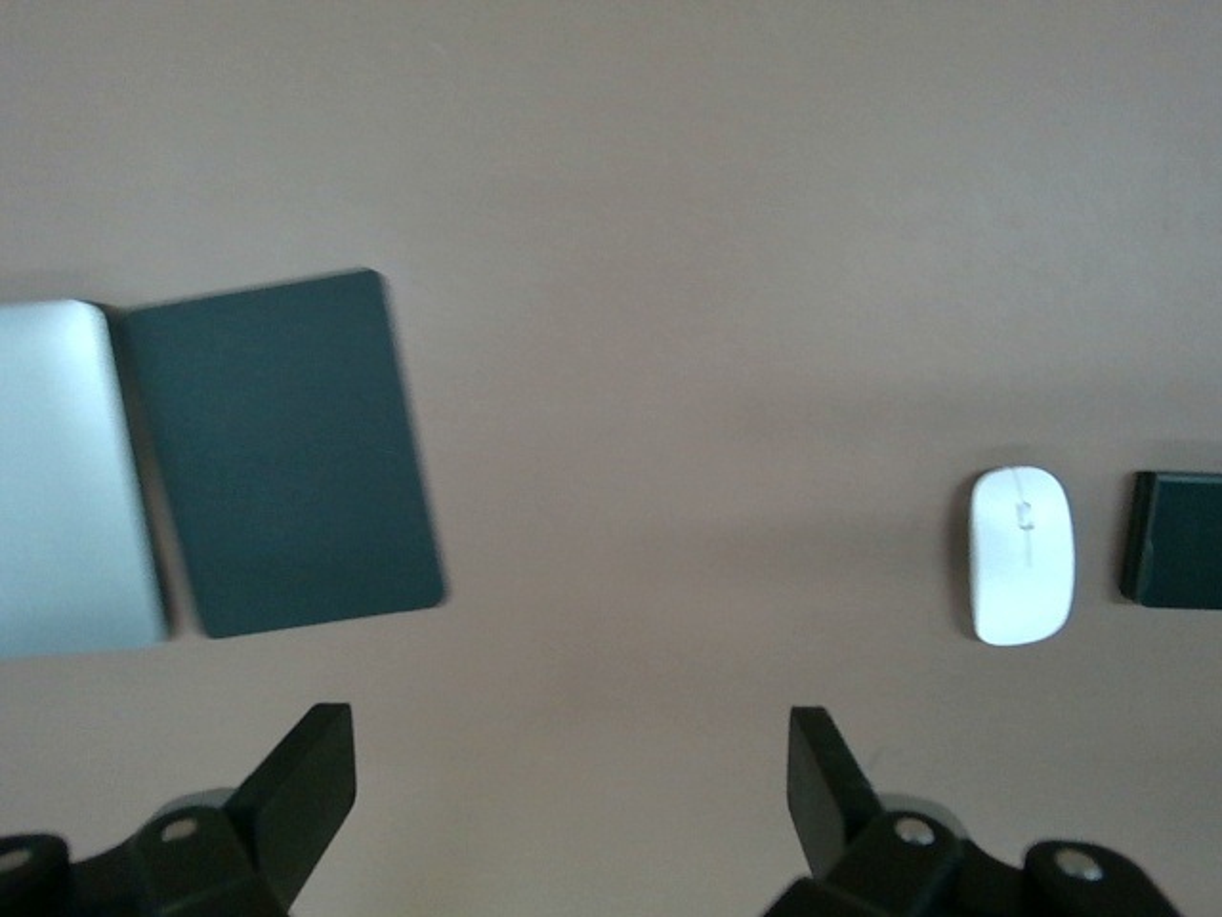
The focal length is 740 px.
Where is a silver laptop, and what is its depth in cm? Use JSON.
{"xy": [79, 574], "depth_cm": 45.0}
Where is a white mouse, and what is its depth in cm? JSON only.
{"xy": [1020, 507], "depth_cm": 43.7}
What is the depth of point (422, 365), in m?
0.439
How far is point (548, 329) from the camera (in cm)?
43.6
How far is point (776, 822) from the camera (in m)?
0.492
